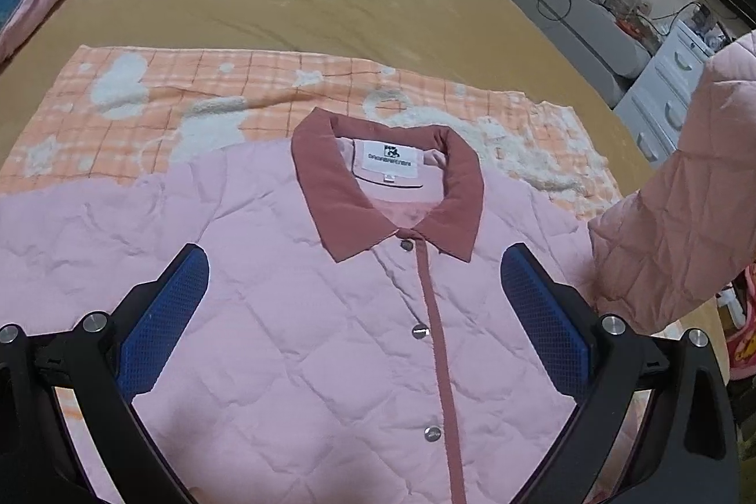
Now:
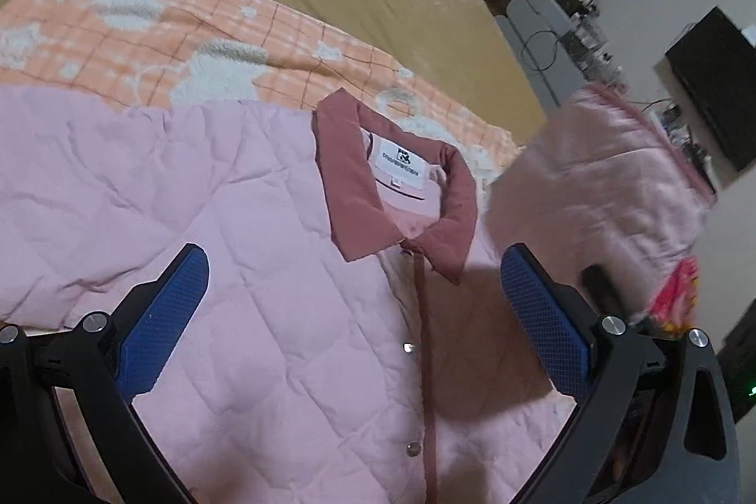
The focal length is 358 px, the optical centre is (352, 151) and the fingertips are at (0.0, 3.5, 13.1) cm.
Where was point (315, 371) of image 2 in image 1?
[313, 366]
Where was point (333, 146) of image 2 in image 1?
[308, 163]
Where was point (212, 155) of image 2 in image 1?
[200, 199]
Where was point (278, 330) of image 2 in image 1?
[274, 332]
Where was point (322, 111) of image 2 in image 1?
[297, 134]
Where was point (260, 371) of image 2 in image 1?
[260, 368]
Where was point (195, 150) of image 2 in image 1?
[185, 199]
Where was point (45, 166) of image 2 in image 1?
[73, 239]
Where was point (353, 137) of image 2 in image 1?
[328, 149]
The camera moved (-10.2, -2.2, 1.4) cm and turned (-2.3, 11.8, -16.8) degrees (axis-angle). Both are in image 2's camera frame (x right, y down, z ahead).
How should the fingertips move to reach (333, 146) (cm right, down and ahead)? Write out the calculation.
In image 1: (308, 163)
Lens distortion: small
With the camera's turn undone = (308, 163) rotated by (2.3, -11.8, 16.8) degrees = (232, 124)
Shift in x = 232 - 333 = -101 px
Pixels from centre = 232 - 352 = -120 px
Depth = (focal length * move right - pixels from centre * move ahead) / shift = (358 * (-10.2) - (-120) * 1.4) / (-101) = (-3651.6 - (-168)) / (-101) = -3483.6 / (-101) = 34.5 cm
Right of the camera = (x - centre x) * depth / focal length = (333 - 352) * 34.5 / 358 = -1.8 cm
Down from the camera = (y - centre y) * depth / focal length = (146 - 151) * 34.5 / 358 = -0.5 cm
Offset = (right, down, depth) - fingertips = (-1.8, -0.5, 34.5) - (0.0, 3.5, 13.1) = (-1.8, -4.0, 21.4) cm
Would the fingertips close on that exact spot? no
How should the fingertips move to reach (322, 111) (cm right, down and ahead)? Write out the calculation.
In image 1: (297, 134)
Lens distortion: small
With the camera's turn undone = (297, 134) rotated by (2.3, -11.8, 16.8) degrees = (229, 91)
Shift in x = 229 - 322 = -93 px
Pixels from centre = 229 - 352 = -123 px
Depth = (focal length * move right - pixels from centre * move ahead) / shift = (358 * (-10.2) - (-123) * 1.4) / (-93) = (-3651.6 - (-172.2)) / (-93) = -3479.4 / (-93) = 37.4 cm
Right of the camera = (x - centre x) * depth / focal length = (322 - 352) * 37.4 / 358 = -3.1 cm
Down from the camera = (y - centre y) * depth / focal length = (111 - 151) * 37.4 / 358 = -4.2 cm
Offset = (right, down, depth) - fingertips = (-3.1, -4.2, 37.4) - (0.0, 3.5, 13.1) = (-3.1, -7.7, 24.3) cm
Would the fingertips close on that exact spot? no
